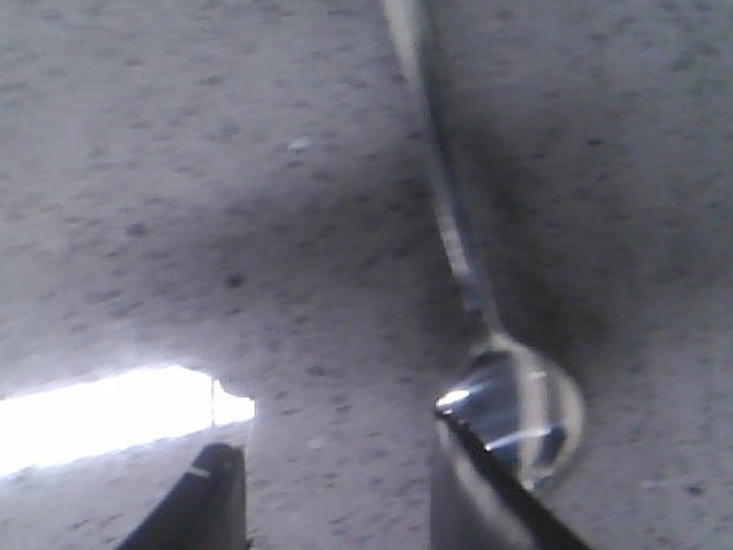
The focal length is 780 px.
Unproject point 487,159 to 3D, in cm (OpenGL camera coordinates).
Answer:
(3.0, 2.8, -19.5)

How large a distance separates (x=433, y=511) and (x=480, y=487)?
0.021 m

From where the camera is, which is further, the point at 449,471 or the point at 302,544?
the point at 302,544

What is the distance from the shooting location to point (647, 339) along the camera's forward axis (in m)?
0.203

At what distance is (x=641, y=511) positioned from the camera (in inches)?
8.18

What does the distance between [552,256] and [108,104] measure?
11.4 cm

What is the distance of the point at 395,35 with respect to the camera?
0.189m

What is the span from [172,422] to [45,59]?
9.2 centimetres

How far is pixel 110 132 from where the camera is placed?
18.6cm

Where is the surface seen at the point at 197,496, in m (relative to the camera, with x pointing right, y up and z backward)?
(-0.020, -0.027, -0.093)

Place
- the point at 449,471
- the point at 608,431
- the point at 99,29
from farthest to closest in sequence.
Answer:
the point at 608,431
the point at 99,29
the point at 449,471

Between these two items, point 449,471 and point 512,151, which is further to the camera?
point 512,151

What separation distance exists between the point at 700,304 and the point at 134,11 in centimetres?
15.6

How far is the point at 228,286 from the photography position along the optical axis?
7.56 inches

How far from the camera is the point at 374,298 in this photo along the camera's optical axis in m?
0.196

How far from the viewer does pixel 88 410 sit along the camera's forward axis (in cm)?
19.2

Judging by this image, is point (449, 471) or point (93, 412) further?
point (93, 412)

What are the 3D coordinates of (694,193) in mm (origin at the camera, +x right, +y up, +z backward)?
(81, 20, -200)

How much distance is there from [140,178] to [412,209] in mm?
67

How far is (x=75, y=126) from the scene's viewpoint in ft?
0.606

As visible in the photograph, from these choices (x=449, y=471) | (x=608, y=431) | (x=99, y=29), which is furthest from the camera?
(x=608, y=431)

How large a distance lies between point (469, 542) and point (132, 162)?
0.130m

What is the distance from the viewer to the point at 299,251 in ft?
0.632
